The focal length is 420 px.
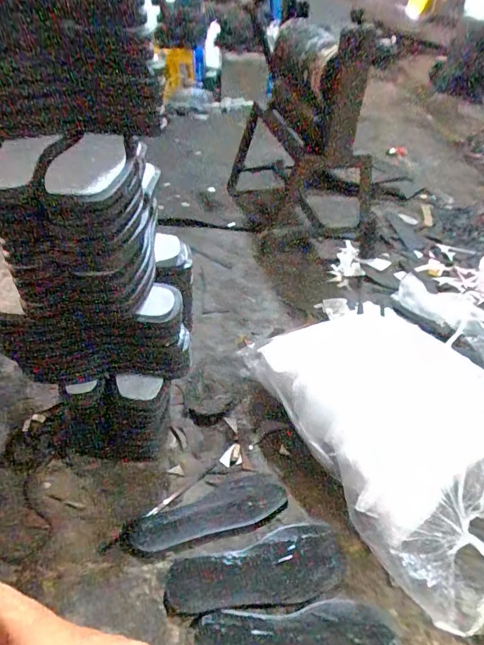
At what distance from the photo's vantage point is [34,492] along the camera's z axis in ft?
2.087

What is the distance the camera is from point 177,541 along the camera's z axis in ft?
1.853

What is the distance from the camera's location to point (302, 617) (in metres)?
0.503

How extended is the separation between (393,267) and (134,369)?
791mm

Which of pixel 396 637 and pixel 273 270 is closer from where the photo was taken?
pixel 396 637

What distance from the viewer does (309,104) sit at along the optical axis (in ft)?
3.518

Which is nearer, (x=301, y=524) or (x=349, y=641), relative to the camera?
(x=349, y=641)

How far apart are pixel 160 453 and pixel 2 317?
1.108 feet

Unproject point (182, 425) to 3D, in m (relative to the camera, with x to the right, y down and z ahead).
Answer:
(-0.107, 0.185, 0.757)

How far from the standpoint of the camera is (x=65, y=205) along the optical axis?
41.2 cm

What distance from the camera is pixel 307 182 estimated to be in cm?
120.0

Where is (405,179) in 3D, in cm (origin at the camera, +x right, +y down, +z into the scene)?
(57.2, -50.1, 148.5)

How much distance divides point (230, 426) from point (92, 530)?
10.90 inches

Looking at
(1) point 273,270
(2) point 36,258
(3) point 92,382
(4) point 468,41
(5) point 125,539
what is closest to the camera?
(2) point 36,258

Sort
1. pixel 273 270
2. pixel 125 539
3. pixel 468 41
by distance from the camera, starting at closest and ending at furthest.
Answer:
pixel 125 539 → pixel 273 270 → pixel 468 41

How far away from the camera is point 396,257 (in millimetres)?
1154

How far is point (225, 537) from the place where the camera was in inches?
22.70

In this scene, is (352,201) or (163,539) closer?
(163,539)

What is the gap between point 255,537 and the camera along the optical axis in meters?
0.574

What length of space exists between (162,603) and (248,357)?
0.425 m

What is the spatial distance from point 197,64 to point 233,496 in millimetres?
1552

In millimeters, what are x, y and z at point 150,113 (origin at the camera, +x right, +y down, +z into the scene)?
(-107, -245, 497)

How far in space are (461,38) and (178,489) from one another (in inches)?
104.75
